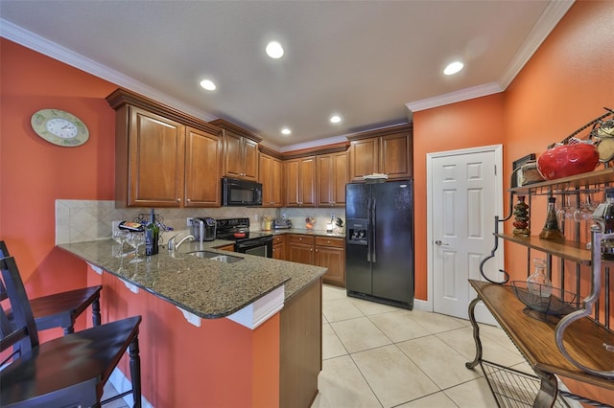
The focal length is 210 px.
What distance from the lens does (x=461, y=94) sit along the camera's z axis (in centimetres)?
247

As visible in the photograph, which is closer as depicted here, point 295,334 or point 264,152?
point 295,334

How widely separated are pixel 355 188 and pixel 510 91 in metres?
1.96

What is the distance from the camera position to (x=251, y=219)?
13.2 feet

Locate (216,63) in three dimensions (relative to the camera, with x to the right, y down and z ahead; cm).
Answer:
(-86, -133, 196)

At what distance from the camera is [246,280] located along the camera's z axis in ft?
3.31

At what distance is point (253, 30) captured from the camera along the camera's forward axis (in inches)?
62.7

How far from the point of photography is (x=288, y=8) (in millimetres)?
1413

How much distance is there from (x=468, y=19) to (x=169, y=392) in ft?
10.3

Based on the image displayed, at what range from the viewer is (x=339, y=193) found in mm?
3785

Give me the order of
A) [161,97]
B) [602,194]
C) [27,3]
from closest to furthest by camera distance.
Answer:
[602,194] < [27,3] < [161,97]

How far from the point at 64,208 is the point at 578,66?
13.3ft

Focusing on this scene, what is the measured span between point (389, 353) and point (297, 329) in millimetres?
1274

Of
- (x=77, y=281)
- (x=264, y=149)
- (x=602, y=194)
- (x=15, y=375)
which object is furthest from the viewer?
(x=264, y=149)

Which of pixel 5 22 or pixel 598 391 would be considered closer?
pixel 598 391

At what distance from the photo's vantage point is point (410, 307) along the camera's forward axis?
9.04ft

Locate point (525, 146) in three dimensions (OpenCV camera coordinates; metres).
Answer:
(2.02, -0.54, 1.92)

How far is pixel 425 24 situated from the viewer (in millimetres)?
1547

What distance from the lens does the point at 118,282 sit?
1.52 meters

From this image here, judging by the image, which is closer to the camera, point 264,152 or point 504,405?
point 504,405

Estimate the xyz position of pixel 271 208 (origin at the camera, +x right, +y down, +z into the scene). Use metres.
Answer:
(-0.78, 0.09, 4.48)

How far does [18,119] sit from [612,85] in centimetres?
396

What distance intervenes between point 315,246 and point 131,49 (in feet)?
10.7
